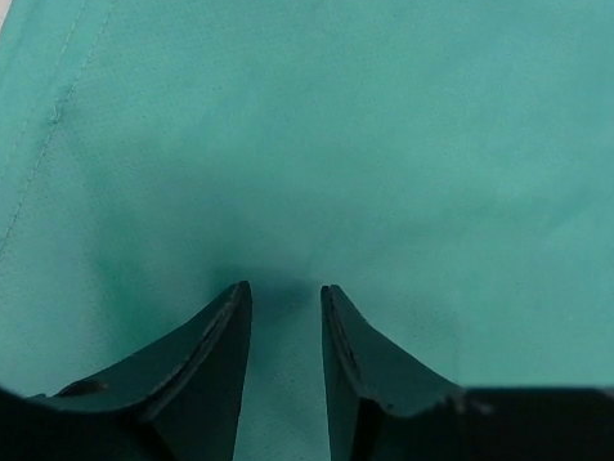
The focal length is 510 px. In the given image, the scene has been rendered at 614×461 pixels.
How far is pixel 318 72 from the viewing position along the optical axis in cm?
15.4

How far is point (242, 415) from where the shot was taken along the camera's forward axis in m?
0.152

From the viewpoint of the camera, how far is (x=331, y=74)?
0.508ft

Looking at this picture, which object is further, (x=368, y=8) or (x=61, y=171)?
(x=368, y=8)

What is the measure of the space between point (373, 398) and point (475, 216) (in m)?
0.117

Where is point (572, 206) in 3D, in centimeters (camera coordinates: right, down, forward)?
(9.5, -0.9, 18.1)

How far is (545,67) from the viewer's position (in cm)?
17.5

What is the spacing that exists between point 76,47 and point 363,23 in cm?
8.4

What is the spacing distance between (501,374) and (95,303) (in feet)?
0.451

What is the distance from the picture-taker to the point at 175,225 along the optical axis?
0.144 m

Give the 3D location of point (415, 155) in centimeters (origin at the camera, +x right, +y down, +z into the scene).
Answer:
(3.5, -2.4, 16.4)

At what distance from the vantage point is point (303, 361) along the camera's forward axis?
15.8cm

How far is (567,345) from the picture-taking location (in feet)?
0.607

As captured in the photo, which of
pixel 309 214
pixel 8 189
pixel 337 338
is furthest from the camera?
pixel 309 214

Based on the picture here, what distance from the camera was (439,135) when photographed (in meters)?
0.165

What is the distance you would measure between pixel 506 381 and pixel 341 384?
0.415 ft

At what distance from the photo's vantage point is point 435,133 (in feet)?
0.542

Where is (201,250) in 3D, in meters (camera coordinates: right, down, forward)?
(-0.031, 0.006, 0.147)

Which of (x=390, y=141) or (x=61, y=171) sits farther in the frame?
(x=390, y=141)

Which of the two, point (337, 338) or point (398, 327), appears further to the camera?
point (398, 327)

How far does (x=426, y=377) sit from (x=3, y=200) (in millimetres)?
116

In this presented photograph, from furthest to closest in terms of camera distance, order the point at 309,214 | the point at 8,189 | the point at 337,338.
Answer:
the point at 309,214
the point at 8,189
the point at 337,338

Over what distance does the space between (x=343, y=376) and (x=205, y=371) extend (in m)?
0.025
